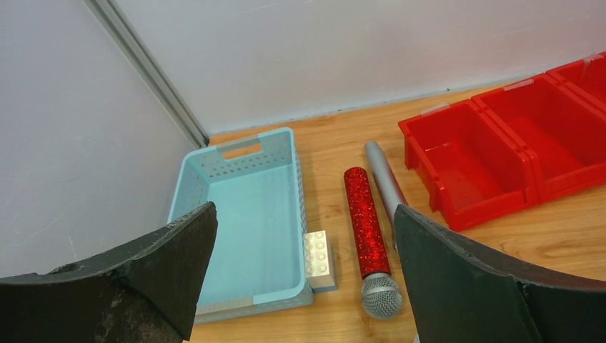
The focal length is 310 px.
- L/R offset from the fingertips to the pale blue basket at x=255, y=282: Left: 79 mm
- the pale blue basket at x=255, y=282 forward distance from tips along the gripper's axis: 84 mm
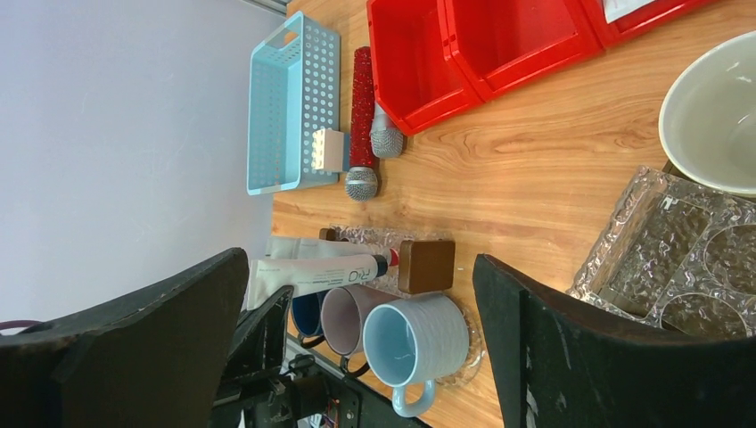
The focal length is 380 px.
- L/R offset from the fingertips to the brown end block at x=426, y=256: Right: 66 mm
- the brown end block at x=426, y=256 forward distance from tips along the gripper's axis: 164 mm
